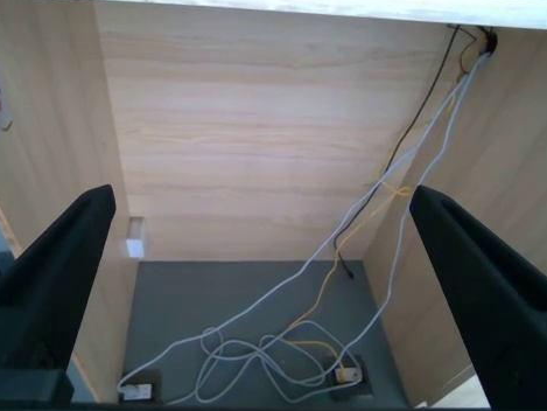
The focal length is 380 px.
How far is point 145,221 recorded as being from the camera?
39.61 inches

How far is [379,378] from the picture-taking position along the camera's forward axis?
3.415 feet

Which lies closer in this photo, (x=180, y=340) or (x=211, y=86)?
(x=211, y=86)

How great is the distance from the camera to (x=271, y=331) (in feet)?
3.482

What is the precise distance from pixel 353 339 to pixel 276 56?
75.2cm

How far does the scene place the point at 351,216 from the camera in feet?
3.658

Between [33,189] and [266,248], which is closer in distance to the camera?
[33,189]

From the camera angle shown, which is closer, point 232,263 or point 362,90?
point 362,90

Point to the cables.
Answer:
[272, 345]

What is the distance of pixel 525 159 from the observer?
70.9cm

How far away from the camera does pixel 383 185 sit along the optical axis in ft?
3.413

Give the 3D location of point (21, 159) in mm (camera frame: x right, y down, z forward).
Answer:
(-267, -49, 397)

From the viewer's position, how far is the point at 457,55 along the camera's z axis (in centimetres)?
81.4

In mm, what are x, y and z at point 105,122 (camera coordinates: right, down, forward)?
(-323, -159, 736)

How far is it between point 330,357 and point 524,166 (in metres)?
0.637

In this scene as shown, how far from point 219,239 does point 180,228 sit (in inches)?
4.75

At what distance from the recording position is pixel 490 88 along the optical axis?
0.783 metres

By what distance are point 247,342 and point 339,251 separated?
0.388 metres
